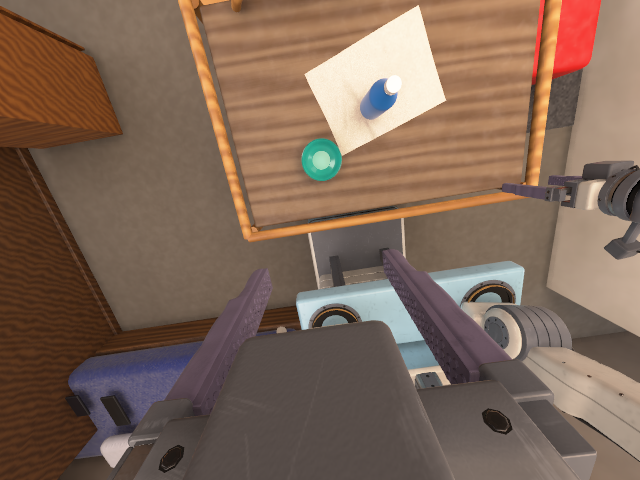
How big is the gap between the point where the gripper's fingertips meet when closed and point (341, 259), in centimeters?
124.0

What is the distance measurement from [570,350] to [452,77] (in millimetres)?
740

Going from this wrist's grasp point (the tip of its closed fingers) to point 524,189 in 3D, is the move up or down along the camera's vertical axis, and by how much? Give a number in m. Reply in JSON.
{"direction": "up", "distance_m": 0.111}

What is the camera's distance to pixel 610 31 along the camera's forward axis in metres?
1.153

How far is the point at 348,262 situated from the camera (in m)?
1.404

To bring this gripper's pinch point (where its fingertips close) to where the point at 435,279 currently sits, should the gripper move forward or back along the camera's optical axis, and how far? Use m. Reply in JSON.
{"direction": "forward", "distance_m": 0.380}

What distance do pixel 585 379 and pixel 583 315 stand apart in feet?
7.489

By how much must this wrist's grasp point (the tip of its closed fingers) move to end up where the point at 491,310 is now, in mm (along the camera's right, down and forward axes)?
(352, 125, 318)

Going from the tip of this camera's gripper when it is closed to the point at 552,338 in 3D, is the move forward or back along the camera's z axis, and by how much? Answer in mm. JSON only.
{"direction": "forward", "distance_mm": 247}

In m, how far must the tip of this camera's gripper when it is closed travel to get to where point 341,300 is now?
0.405

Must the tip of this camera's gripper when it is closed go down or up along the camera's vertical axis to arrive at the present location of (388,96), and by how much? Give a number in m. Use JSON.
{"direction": "up", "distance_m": 0.359}

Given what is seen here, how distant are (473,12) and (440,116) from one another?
0.870ft

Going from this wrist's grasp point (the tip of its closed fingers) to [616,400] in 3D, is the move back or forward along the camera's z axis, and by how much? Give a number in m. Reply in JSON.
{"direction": "forward", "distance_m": 0.131}

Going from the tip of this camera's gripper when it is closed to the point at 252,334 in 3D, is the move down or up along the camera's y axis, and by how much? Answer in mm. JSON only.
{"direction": "down", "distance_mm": 27}

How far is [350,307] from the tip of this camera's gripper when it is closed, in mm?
418

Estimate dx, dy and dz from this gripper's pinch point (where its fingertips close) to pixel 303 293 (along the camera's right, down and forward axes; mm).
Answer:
(-45, 112, 415)

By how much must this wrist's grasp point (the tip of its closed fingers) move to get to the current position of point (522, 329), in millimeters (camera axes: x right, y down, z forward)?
(361, 140, 254)

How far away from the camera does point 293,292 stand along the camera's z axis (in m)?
1.712

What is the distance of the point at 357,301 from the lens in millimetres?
553

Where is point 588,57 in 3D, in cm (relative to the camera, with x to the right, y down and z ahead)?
(122.4, -83.2, 106.4)
